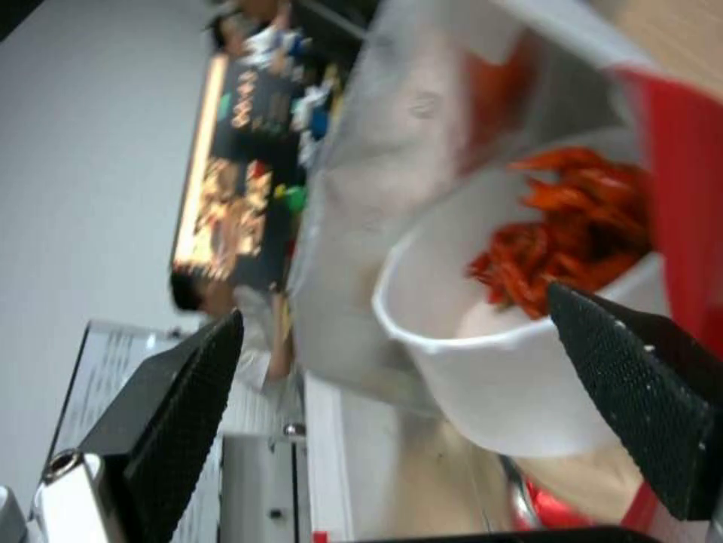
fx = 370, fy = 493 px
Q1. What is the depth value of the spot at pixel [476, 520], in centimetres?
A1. 49.3 centimetres.

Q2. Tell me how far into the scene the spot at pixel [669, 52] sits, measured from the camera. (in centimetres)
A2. Maybe 37.9 centimetres.

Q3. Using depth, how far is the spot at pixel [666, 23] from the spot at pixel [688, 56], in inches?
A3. Straight line: 1.6 inches.

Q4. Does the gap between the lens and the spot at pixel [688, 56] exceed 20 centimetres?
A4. Yes

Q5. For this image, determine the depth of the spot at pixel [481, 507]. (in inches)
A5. 19.3 inches, roughly.

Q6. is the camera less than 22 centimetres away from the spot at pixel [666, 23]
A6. No

